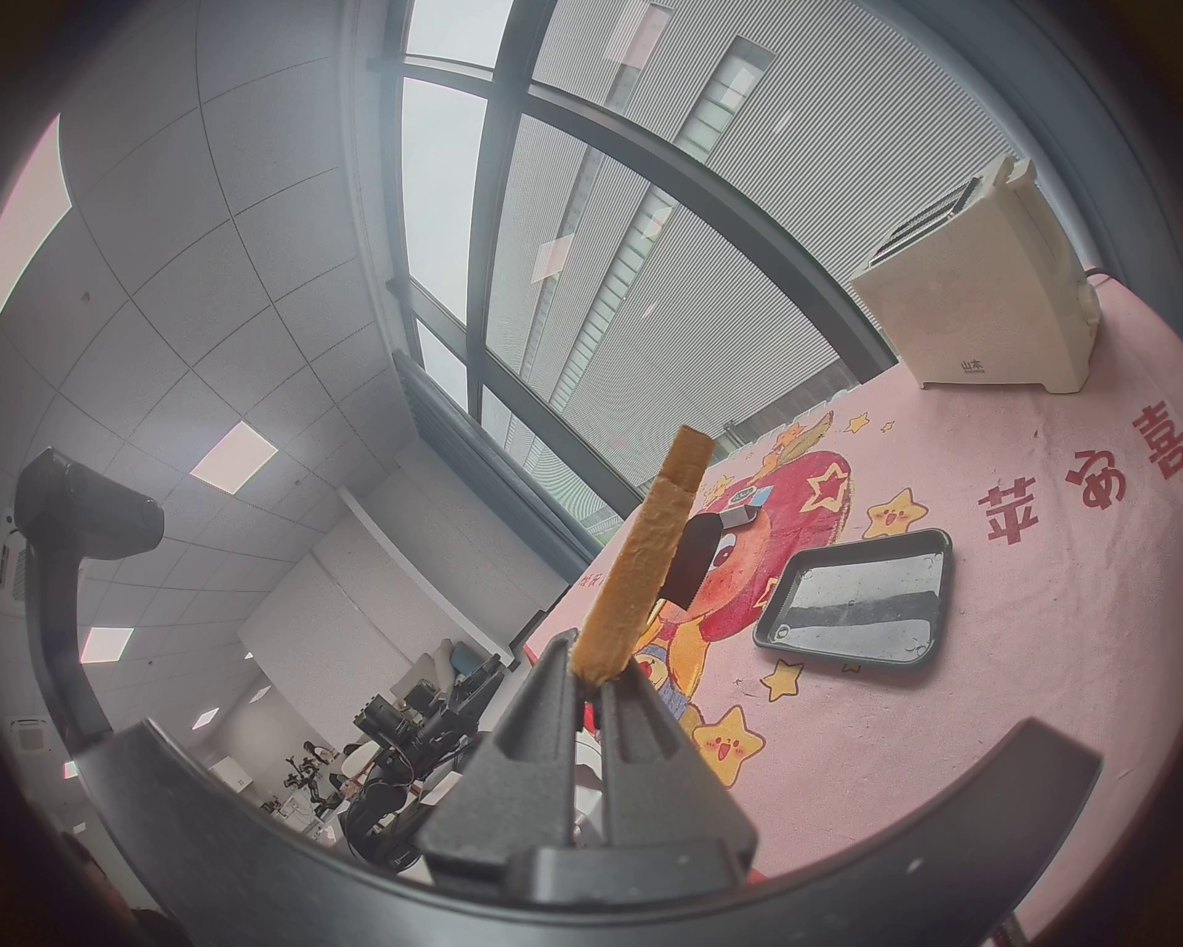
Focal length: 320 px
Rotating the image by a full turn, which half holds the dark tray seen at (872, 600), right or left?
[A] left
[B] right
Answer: [B] right
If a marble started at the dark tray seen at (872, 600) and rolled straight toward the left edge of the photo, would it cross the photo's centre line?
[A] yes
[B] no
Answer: [A] yes
